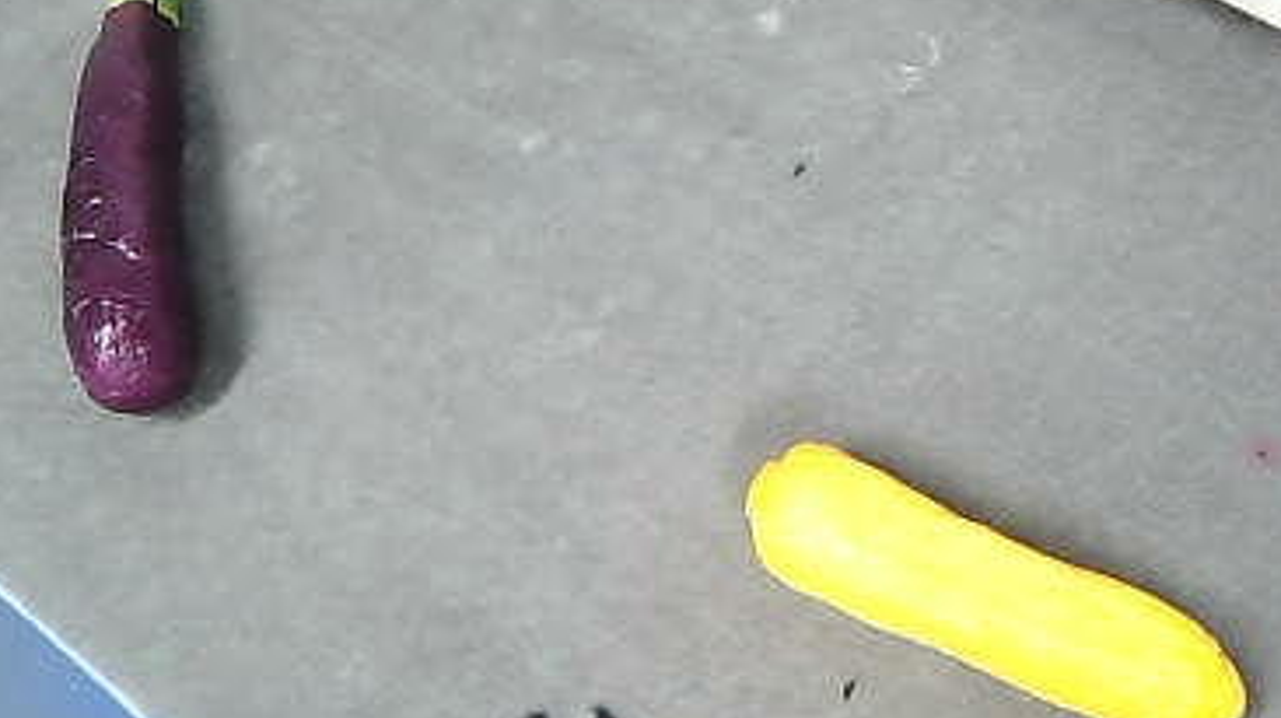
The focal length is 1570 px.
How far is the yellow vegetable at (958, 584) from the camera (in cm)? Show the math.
Physical size ≈ 13.5 cm
Endpoints: (747, 487), (1243, 717)
Apparent size = √((1243 - 747)² + (717 - 487)²) = 547 px
Depth = focal length · physical size / apparent size = 1570 · 13.5 / 547 = 38.7 cm
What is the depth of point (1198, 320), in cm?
45.2
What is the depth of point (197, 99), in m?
0.53
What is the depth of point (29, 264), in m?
0.52
